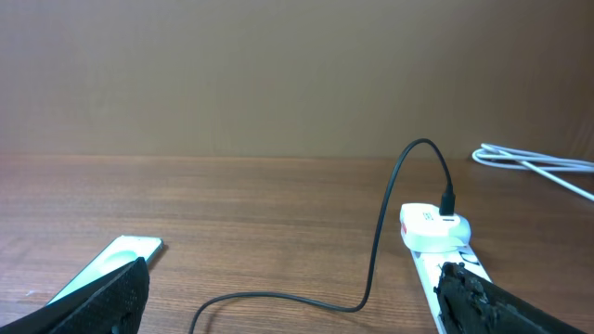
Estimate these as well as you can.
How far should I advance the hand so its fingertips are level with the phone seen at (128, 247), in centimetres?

22.8 centimetres

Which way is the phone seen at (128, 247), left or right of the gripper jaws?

left

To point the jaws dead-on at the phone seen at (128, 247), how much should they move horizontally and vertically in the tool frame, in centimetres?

21.1 centimetres left, then 17.9 centimetres down

